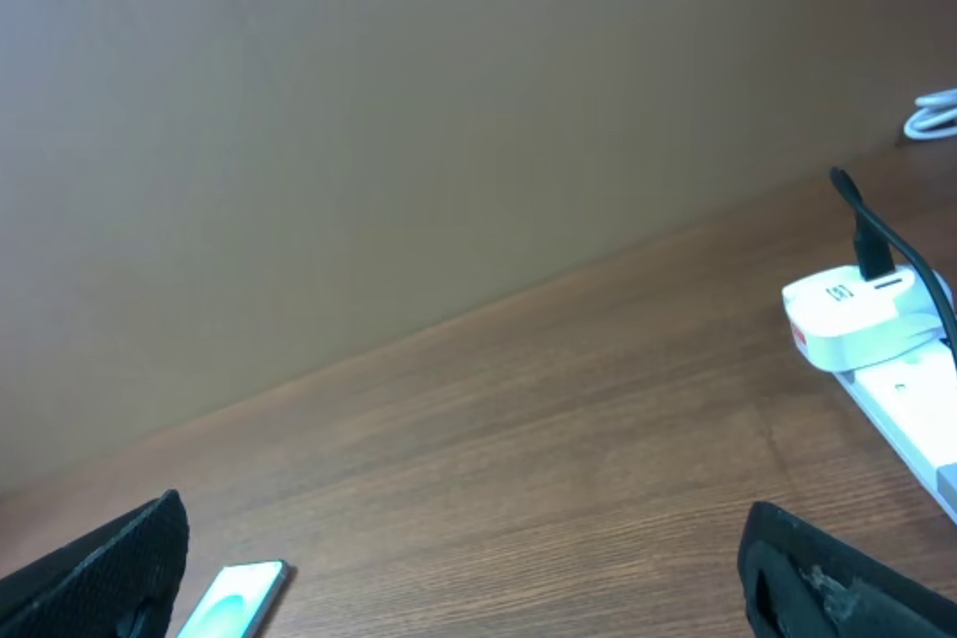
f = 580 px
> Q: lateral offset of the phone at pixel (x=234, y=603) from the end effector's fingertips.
I'd say 15.8 centimetres to the left.
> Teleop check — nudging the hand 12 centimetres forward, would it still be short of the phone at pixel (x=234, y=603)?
yes
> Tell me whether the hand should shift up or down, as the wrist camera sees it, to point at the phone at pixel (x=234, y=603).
Move down in the image.
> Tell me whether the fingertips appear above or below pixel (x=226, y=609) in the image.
The fingertips appear above pixel (x=226, y=609) in the image.
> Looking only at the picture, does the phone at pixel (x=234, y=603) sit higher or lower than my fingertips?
In the picture, the phone at pixel (x=234, y=603) appears lower than the fingertips.
